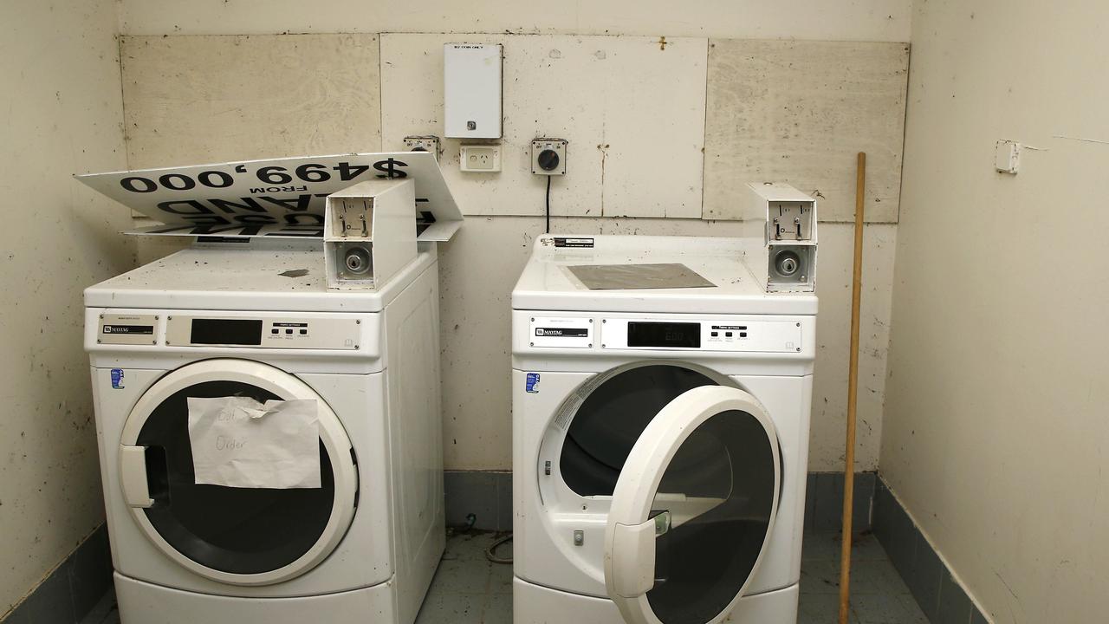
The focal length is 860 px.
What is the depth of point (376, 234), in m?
2.11
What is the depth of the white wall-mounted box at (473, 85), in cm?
272.3
